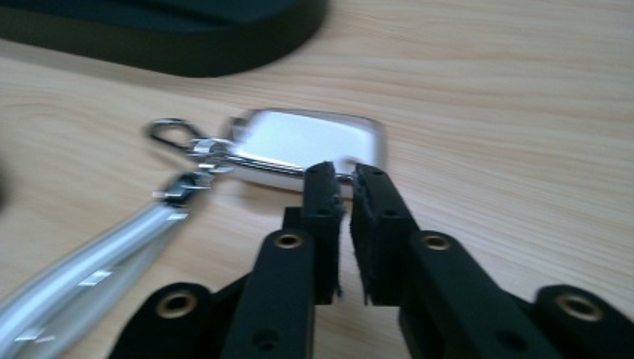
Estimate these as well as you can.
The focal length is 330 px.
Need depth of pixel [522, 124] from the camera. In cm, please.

16.3 centimetres

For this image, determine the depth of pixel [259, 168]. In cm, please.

13.4 centimetres

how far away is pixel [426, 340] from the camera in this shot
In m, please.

0.063 metres

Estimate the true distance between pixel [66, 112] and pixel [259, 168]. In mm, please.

136 millimetres

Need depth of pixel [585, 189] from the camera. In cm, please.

14.1 centimetres

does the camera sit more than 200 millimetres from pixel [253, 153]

no

